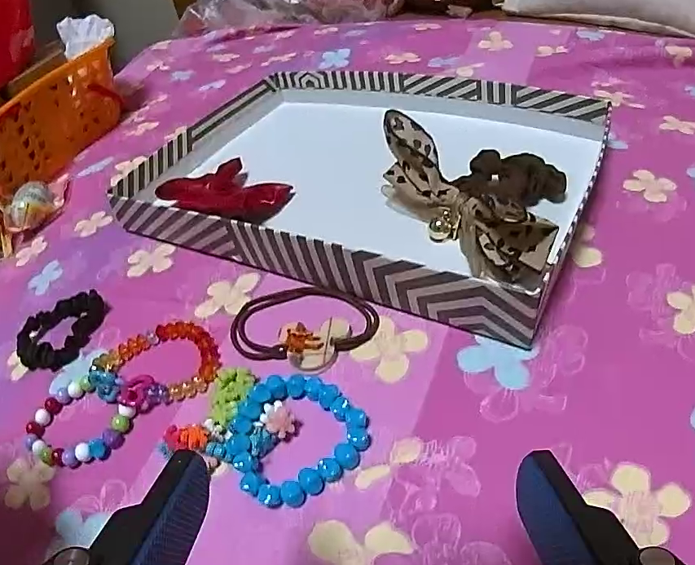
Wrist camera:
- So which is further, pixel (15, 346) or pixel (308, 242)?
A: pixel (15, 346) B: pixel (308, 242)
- A
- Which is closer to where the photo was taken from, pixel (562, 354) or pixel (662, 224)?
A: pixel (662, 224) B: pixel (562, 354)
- B
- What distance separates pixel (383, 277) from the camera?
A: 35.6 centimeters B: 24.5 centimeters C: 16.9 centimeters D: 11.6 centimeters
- B
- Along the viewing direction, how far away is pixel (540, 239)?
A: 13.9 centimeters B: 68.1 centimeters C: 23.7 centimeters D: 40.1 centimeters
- C
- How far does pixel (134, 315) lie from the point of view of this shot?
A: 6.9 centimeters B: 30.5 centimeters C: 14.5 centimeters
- B
